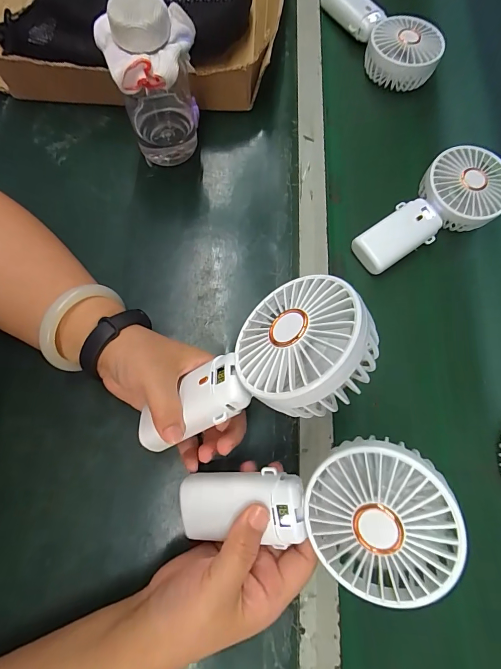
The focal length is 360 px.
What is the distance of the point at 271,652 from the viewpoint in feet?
0.97

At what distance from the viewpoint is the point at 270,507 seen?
250mm

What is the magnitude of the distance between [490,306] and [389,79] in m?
0.30

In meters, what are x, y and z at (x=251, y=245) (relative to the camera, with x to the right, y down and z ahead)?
(0.001, -0.094, 0.362)

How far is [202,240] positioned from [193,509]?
0.25 m

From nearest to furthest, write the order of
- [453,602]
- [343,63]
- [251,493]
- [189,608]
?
[189,608] < [251,493] < [453,602] < [343,63]

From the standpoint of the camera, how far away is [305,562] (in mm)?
252

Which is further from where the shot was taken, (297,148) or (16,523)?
(297,148)

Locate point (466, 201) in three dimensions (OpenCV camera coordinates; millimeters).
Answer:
(229, -142, 367)

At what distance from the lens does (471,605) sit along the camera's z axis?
34.6 cm

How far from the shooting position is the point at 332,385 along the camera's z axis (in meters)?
0.19

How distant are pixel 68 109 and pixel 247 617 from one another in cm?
49.4

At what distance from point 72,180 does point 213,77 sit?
0.597 ft

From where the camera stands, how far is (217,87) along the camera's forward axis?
0.36m

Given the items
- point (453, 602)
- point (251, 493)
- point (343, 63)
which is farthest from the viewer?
point (343, 63)

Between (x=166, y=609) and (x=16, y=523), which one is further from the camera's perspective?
(x=16, y=523)

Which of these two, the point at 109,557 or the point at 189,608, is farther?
the point at 109,557

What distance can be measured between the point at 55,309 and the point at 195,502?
18.3 centimetres

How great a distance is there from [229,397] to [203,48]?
1.342ft

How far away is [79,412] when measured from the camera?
0.33 m

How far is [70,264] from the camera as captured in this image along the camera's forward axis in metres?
0.30

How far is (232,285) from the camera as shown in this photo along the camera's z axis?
35.6 cm

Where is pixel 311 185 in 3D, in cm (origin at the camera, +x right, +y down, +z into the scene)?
(6.9, -17.0, 39.1)
